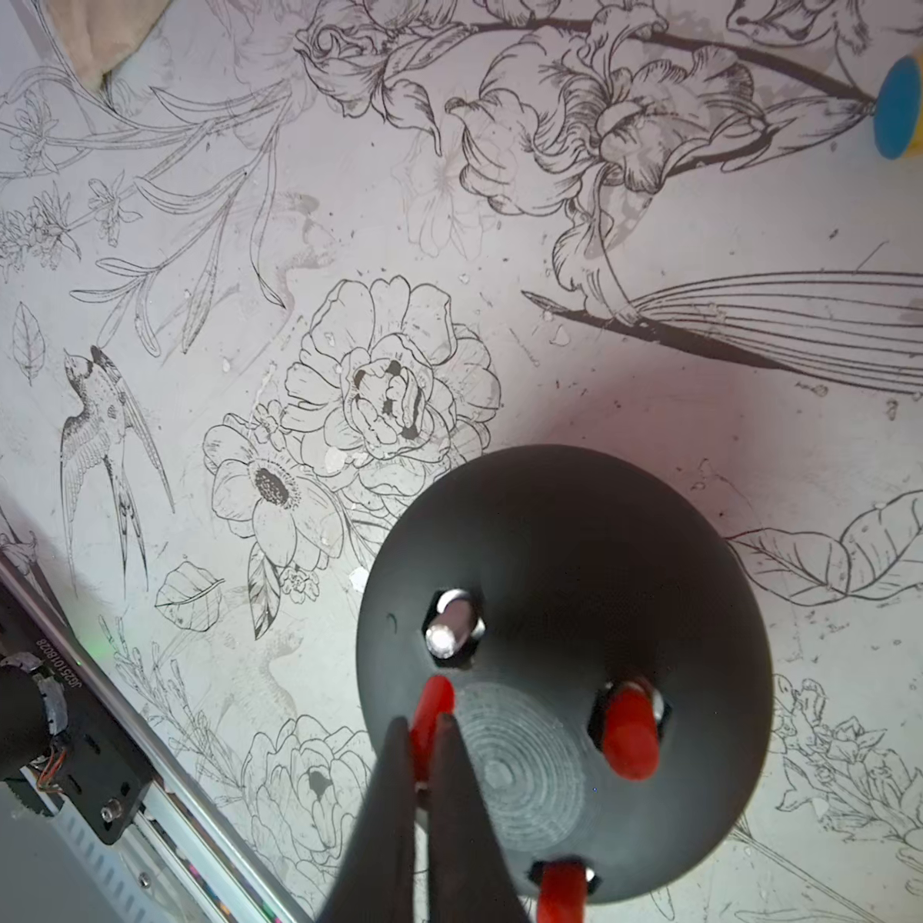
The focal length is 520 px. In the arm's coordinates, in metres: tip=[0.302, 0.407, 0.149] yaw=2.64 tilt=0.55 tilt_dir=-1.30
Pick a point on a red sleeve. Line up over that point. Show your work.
Red sleeve: pixel (430, 707)
Where the gripper would land: (459, 691)
Gap right in the image ≈ 0.000 m
Gap up in the image ≈ 0.006 m (measured in the arm's xy plane; from this camera angle, the point appears below the landing spot)
Image right, in the arm's axes = (cos(yaw), sin(yaw)) = (cos(2.64), sin(2.64)) = (-0.877, 0.481)
Image up, in the arm's axes = (-sin(yaw), cos(yaw)) = (-0.481, -0.877)
Move = gap right × image right + gap up × image up = 0.000 × (-0.877, 0.481) + 0.006 × (-0.481, -0.877) = (-0.003, -0.005) m
New position = tip + move = (0.302, 0.407) + (-0.003, -0.005) = (0.299, 0.402) m
Length of the move = √((-0.003)² + (-0.005)²) = 0.006 m
Lined up to begin with (within 0.02 m)? 0.006 < 0.02, so yes
